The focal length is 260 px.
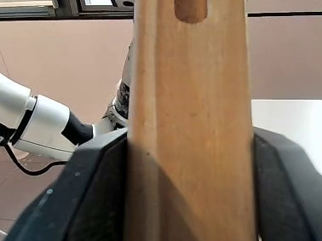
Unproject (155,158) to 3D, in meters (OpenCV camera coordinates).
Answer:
(-0.002, 0.012, 0.082)

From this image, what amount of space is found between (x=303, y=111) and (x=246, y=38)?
78.6 centimetres

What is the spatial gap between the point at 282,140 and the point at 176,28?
0.053 meters

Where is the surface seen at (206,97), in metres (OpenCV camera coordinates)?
(0.015, -0.008, 0.085)

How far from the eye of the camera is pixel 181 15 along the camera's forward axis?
95 mm

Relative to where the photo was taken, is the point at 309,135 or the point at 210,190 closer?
the point at 210,190

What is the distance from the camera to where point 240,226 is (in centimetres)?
7.5

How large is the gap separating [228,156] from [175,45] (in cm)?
4.2

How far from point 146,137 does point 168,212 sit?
0.079 feet

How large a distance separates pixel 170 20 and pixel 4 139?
0.331 meters

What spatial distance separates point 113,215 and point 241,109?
51 millimetres

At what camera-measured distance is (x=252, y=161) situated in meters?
0.080

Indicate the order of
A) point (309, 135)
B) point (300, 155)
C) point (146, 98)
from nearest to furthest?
point (300, 155) < point (146, 98) < point (309, 135)

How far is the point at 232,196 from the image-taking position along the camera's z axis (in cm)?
7.7

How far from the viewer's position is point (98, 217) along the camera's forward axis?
68 mm

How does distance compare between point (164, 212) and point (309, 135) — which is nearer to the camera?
point (164, 212)

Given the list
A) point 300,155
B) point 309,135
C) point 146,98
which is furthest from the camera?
point 309,135

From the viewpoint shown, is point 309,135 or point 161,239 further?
point 309,135

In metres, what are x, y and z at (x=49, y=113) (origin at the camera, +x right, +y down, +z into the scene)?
(-0.142, -0.009, 0.359)

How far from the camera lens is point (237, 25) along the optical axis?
91mm

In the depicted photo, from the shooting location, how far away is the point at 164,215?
78mm

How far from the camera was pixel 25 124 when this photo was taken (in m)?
0.353

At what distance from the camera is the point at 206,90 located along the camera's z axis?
86mm
